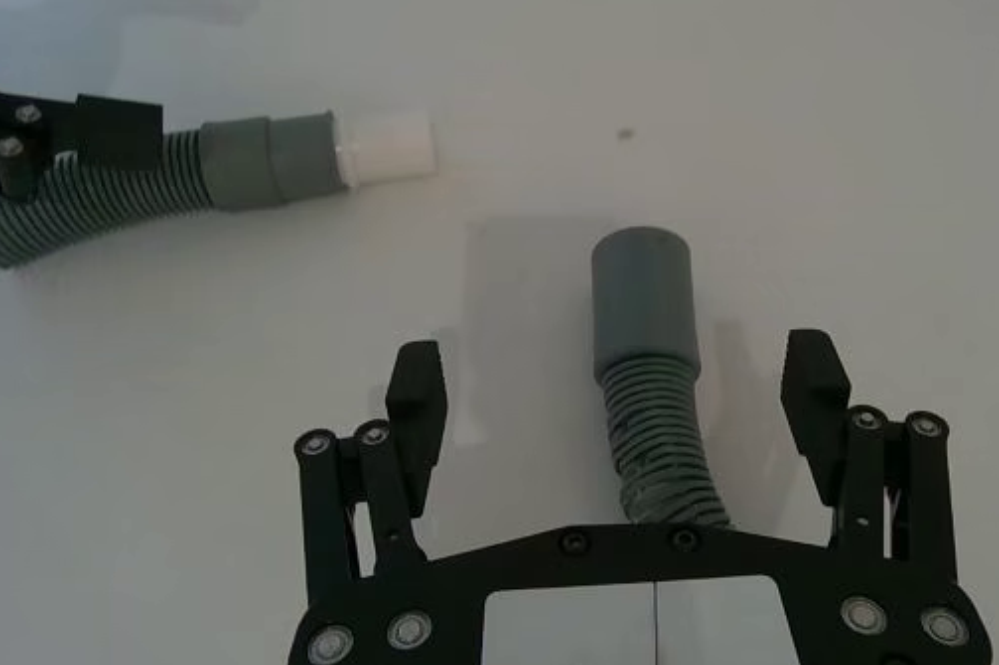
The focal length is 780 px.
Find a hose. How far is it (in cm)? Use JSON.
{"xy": [658, 453], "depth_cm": 16.7}
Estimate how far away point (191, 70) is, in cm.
26.7
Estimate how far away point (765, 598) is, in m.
0.104
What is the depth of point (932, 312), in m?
0.227
